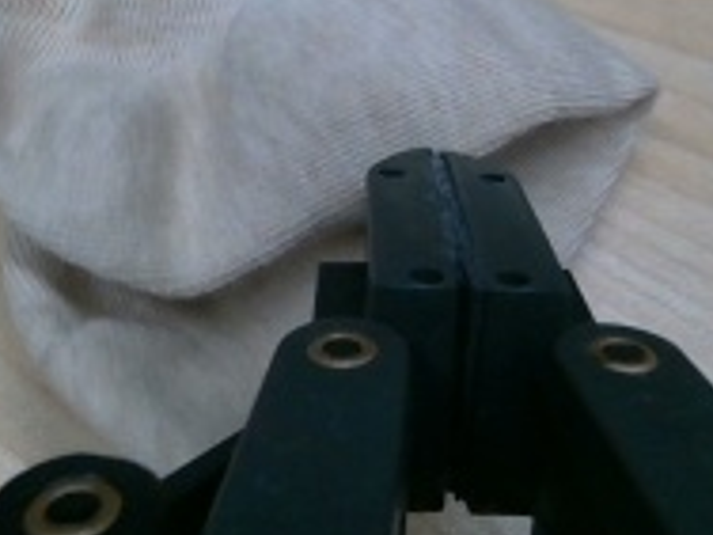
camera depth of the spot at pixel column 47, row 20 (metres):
0.114
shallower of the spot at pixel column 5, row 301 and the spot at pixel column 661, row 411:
spot at pixel column 661, row 411
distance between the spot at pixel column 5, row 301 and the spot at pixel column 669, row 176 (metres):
0.098
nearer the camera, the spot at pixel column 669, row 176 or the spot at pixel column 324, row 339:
spot at pixel column 324, row 339
